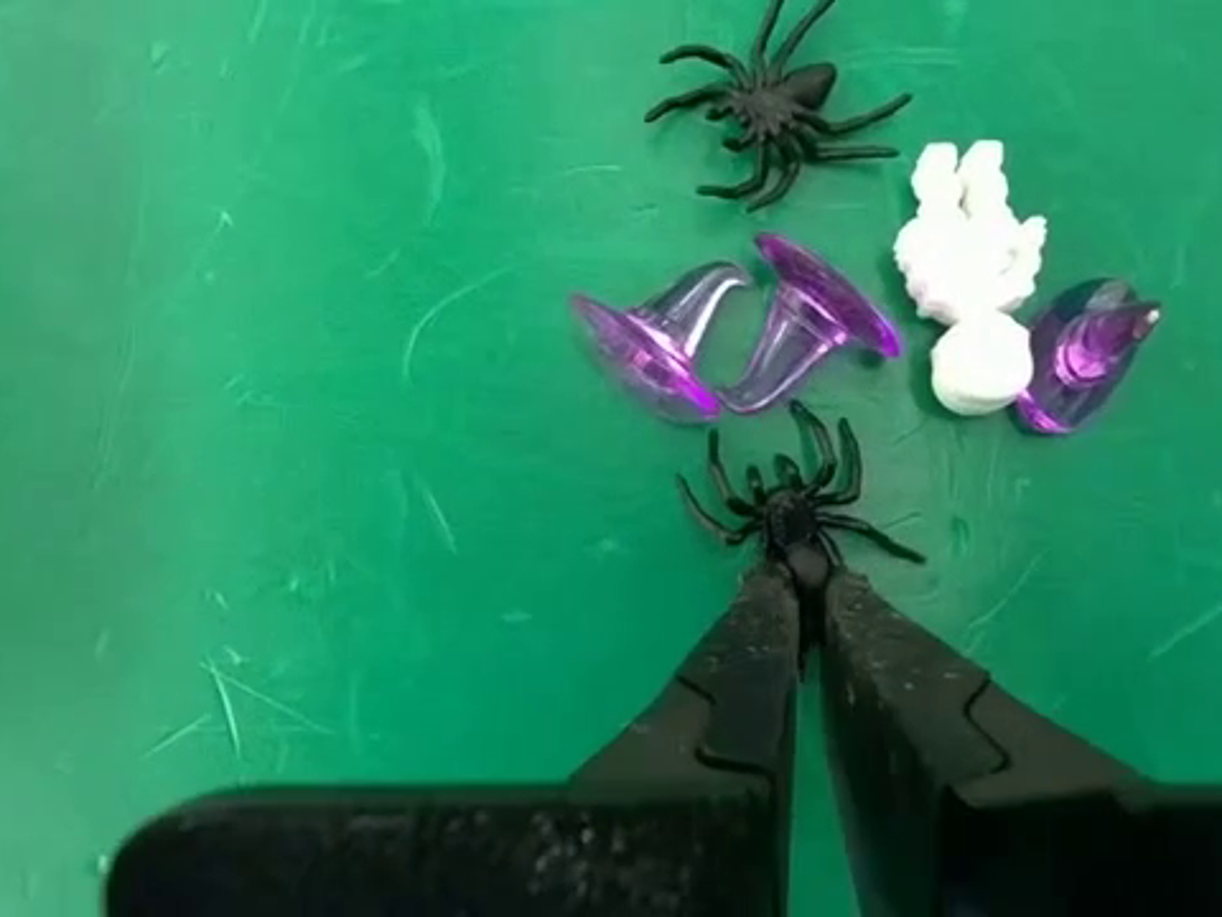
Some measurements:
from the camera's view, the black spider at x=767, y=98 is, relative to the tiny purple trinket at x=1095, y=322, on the left.
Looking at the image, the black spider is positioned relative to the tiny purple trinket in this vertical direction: up.
